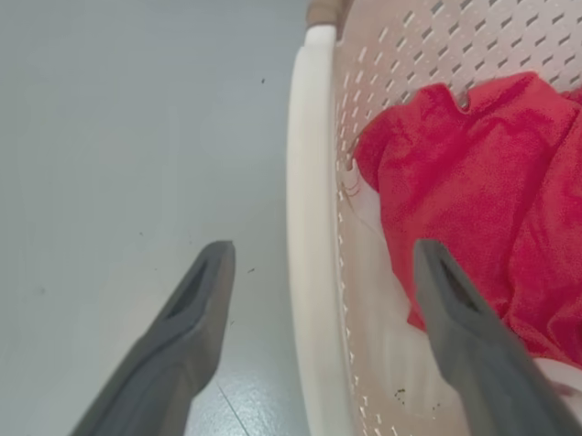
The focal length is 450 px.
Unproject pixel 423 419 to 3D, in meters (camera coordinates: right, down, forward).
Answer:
(0.066, 0.102, 0.220)

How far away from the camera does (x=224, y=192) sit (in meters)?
0.27

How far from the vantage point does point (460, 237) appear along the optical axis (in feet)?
0.76

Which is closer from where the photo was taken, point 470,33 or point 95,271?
point 470,33

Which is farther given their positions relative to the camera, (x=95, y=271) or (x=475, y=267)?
(x=95, y=271)

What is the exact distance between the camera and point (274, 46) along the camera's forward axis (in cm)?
28.9

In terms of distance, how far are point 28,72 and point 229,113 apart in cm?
12.9

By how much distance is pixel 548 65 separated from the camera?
0.23 metres

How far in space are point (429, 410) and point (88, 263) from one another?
0.20 m

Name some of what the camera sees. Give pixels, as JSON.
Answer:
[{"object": "handle", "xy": [306, 172]}]

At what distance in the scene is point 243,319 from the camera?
0.26 metres

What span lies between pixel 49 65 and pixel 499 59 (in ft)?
0.88

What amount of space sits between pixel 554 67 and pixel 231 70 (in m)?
0.19

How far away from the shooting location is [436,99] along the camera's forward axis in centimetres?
24.5

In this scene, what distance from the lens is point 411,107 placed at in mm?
245

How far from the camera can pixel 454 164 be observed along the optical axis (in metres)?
0.24

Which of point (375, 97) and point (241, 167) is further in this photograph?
point (241, 167)

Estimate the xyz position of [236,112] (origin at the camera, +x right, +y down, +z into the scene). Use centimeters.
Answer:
(-3.4, -6.6, 28.2)
